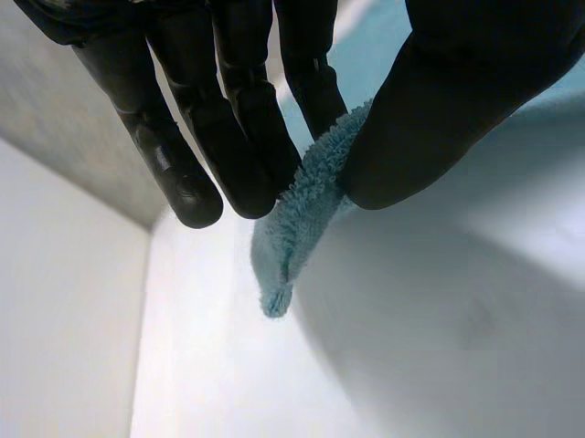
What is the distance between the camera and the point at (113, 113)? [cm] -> The camera sees the point at (113, 113) at a depth of 57.9 cm.
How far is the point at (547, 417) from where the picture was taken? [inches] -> The point at (547, 417) is at a depth of 4.3 in.
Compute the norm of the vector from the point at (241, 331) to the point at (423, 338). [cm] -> As the crow flies, the point at (241, 331) to the point at (423, 338) is 14.3 cm.
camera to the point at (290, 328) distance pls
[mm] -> From the lens, the point at (290, 328) is about 220 mm away.
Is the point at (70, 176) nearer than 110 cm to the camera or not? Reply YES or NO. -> YES
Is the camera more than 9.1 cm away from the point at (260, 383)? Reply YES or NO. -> YES
